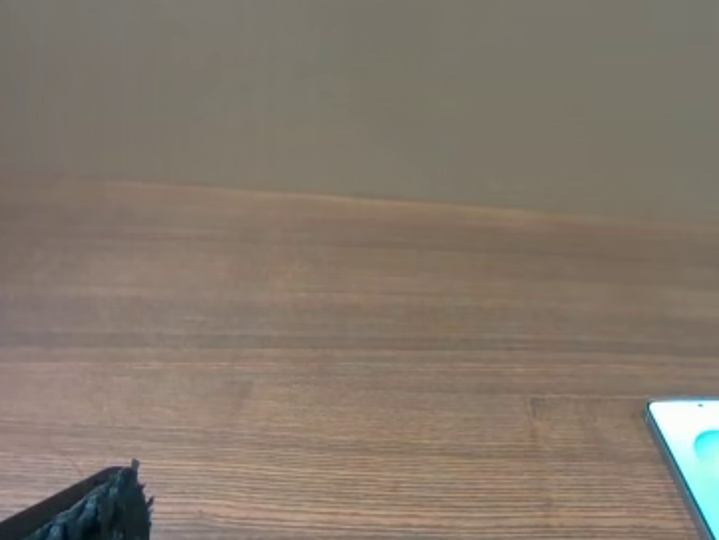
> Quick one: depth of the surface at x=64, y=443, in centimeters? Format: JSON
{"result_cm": 34.9}
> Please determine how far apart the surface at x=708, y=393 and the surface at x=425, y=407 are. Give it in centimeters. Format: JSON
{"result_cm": 18.2}
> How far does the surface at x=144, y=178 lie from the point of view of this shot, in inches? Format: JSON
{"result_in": 25.5}
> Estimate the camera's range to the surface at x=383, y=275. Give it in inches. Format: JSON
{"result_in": 19.8}
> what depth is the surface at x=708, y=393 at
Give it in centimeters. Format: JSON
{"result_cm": 38.1}
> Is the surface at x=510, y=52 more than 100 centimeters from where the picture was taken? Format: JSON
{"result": false}
